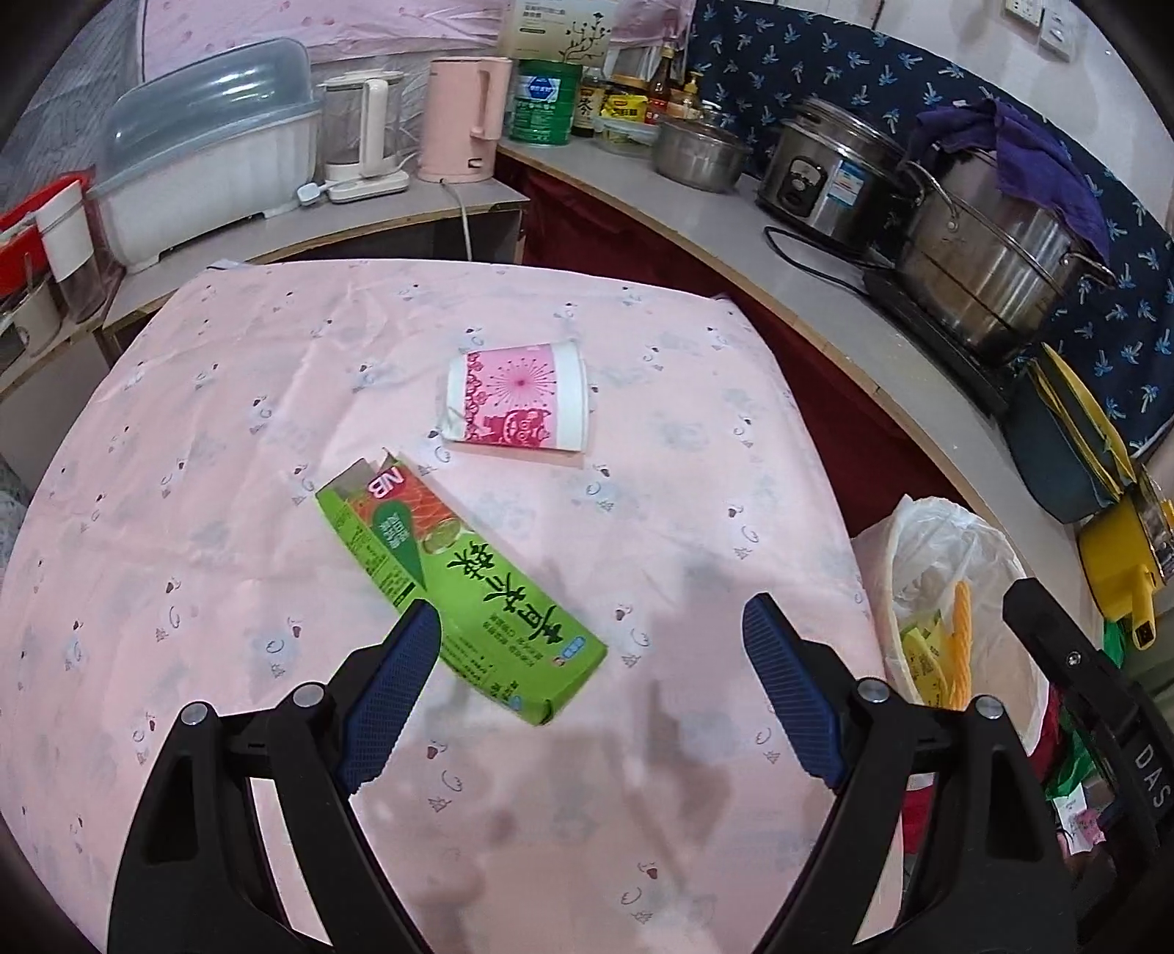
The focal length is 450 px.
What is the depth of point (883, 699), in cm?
6.5
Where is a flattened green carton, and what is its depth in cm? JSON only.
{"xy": [462, 587], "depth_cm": 19.6}
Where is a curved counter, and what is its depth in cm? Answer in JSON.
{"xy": [724, 225], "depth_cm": 56.0}
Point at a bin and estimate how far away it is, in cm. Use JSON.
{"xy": [947, 587], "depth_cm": 34.6}
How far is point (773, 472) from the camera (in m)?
0.305
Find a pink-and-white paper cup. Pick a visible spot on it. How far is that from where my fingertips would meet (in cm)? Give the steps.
Where the fingertips would meet: at (587, 593), depth: about 13.1 cm
Pink-and-white paper cup: at (518, 401), depth: about 25.4 cm
Ahead = object depth - fingertip depth = 25.4 - 13.1 = 12.3 cm
Right of the fingertips: about -4.0 cm
Down from the fingertips: about -7.8 cm
Total distance = sqrt(ahead^2 + right^2 + down^2) = sqrt(12.3^2 + (-4.0)^2 + (-7.8)^2) = 15.1 cm
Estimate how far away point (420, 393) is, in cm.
29.1
